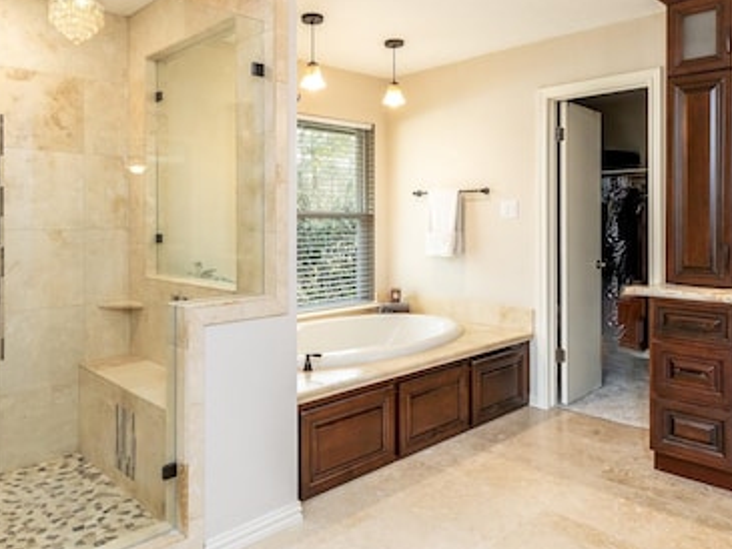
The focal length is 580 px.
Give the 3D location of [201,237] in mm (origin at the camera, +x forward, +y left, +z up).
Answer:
(2595, 761, 176)

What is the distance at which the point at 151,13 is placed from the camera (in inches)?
96.2

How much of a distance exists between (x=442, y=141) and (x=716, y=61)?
201 centimetres

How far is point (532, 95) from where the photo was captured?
4090mm

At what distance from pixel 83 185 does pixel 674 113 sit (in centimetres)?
301

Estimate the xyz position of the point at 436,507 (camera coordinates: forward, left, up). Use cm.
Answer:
(280, -31, -106)

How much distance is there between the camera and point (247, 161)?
8.23 ft

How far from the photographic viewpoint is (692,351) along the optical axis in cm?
306

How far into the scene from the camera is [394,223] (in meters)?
5.03

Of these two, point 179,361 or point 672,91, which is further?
point 672,91

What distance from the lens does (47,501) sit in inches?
87.2

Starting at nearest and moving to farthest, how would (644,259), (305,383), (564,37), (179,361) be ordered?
1. (179,361)
2. (305,383)
3. (564,37)
4. (644,259)

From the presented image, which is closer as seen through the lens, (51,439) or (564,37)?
(51,439)

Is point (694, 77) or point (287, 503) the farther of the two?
point (694, 77)

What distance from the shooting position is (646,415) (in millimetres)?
4152

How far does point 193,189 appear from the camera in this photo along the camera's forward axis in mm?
2586

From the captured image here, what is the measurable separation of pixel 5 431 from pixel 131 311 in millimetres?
635

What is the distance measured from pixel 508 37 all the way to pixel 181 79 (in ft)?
7.89

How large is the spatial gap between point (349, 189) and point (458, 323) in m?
1.41

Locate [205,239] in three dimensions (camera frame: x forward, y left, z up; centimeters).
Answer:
(259, 74, 17)

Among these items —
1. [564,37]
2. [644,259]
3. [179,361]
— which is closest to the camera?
[179,361]

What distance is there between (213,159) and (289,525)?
165 cm

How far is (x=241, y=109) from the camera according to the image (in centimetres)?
251
